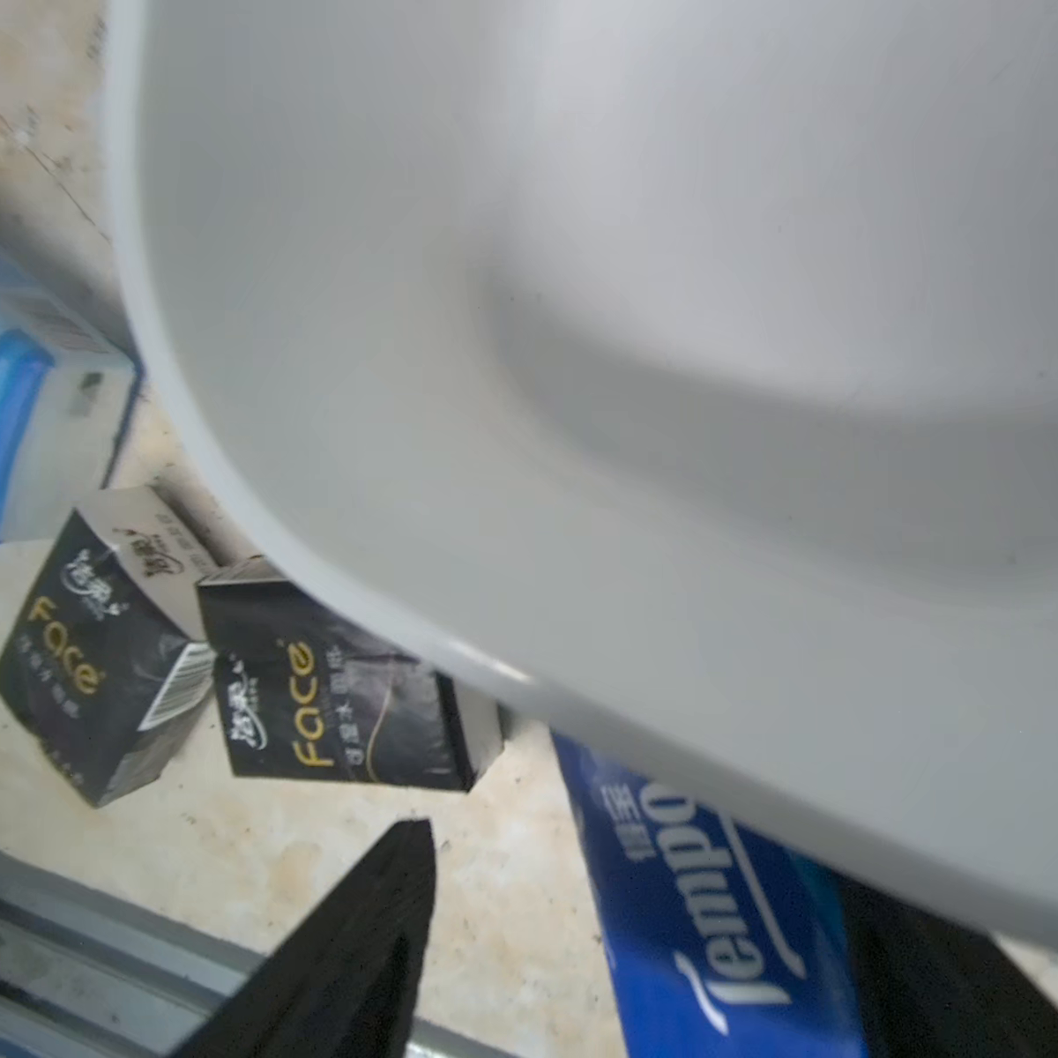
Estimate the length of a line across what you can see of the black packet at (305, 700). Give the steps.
Actual span ≈ 6.2 cm
Endpoints: (210, 641), (448, 788)
Span in the image = √((448 - 210)² + (788 - 641)²) = 280 px
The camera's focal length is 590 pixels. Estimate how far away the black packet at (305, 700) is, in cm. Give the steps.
Distance from the camera = focal length × actual span / span in the image = 590 × 6.2 / 280 = 13.1 cm
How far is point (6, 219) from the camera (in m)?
0.17
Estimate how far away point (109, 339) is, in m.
0.16
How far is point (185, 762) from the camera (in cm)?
17.2
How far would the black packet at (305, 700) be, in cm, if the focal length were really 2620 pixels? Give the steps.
Distance from the camera = focal length × actual span / span in the image = 2620 × 6.2 / 280 = 58.0 cm
